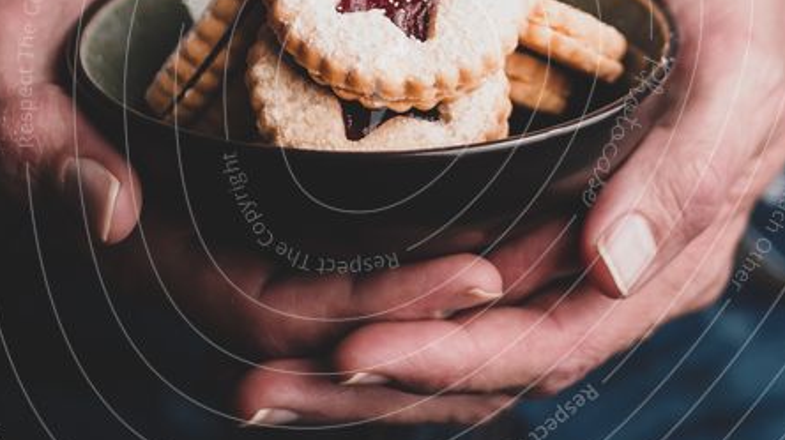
Tell me how far into the scene point (x=151, y=435) sits, measured from the camera. Roughly is fine.
Answer:
That's 0.53 meters.
Determine the distance from the dark ceramic bowl seen at (x=363, y=182) to the round scalloped cookie seen at (x=372, y=32). Roughly is fine.
Answer:
0.05 meters
Could you estimate how far the dark ceramic bowl seen at (x=363, y=182) is from the camera? Roughly is fine.
Answer:
Around 0.33 meters.
If you measured from the camera, would point (x=359, y=179) or point (x=442, y=315) be closer?
Answer:
Point (x=359, y=179), by the look of it.
Measure the straight-line distance from point (x=442, y=315) to point (x=151, y=435). Roughly is fine.
Answer:
I'd say 0.17 meters.
Depth of the round scalloped cookie seen at (x=372, y=32) from the viewer? Roughly is fine.
Answer:
That's 0.37 meters.
Camera-to-point (x=299, y=9) range? Roughly is fine.
Answer:
It's roughly 0.36 meters from the lens.
Point (x=359, y=179) is how far from point (x=299, y=9)? Roughly is fine.
Answer:
It's about 0.05 meters.
